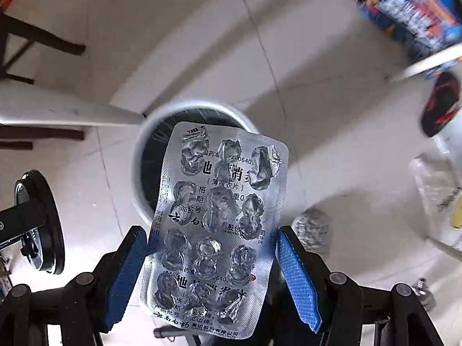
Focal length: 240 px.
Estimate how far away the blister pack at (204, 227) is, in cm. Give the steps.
Actual span ≈ 5.7 cm
Edge pixels: (153, 218), (275, 241)
Span in the image = √((275 - 153)² + (241 - 218)²) = 124 px
Distance = focal length · actual span / span in the image = 240 · 5.7 / 124 = 11.0 cm
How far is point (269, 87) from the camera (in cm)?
59.8
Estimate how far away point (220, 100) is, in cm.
63.8
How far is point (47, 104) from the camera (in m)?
0.350
